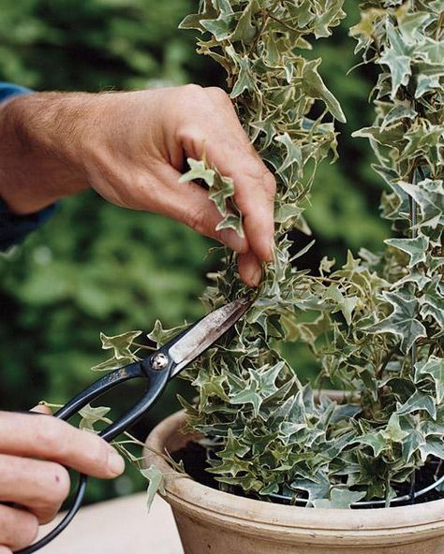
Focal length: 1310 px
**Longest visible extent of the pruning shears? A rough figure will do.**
Around 17 cm

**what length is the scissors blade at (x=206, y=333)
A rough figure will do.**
Around 5 cm

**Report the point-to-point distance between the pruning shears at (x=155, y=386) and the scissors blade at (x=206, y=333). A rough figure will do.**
Around 4 cm

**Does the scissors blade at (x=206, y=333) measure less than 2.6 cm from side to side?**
Yes

